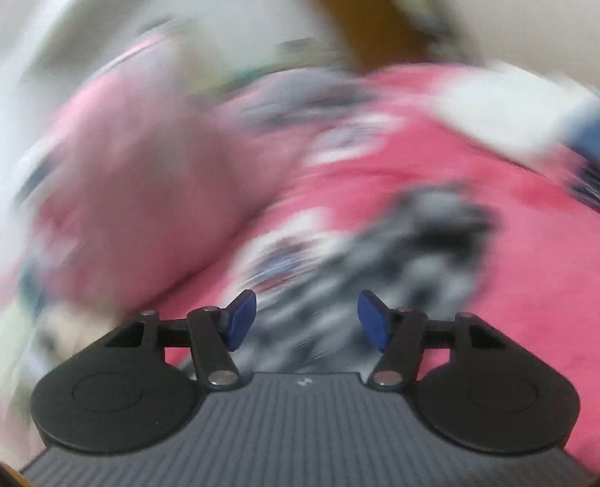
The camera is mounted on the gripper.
* **pixel (245, 398) observed depth:** 5.1 centimeters.
* **camera distance difference the blurred pink bed at (506, 240) vs pixel (486, 350):** 16.0 centimeters.
* **pixel (314, 73) compared to pixel (432, 175), nearer:** Pixel (432, 175).
* **viewer distance to pixel (359, 254):** 35.3 centimeters.
* **camera-to-pixel (147, 85) distance:** 41.9 centimeters.
* **depth reading for pixel (336, 226):** 44.0 centimeters.
* **pixel (245, 398) distance from the blurred pink bed at (506, 240):** 26.9 centimeters.
